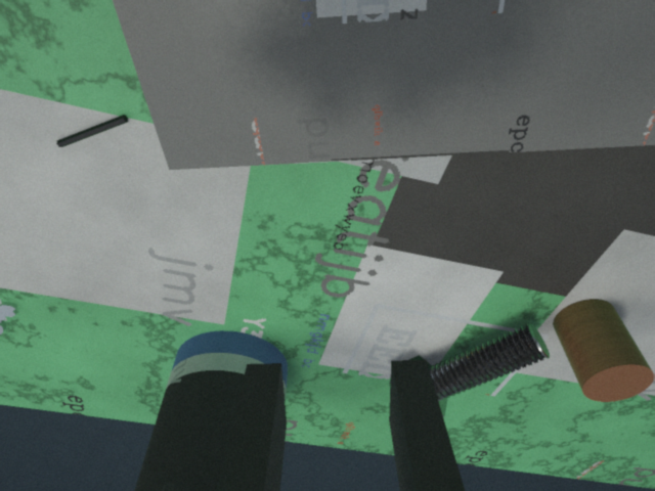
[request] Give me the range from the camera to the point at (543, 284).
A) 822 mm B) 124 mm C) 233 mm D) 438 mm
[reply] C)
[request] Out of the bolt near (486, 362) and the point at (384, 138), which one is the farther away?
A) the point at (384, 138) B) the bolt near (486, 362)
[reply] B)
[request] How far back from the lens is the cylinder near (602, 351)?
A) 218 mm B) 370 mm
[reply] A)
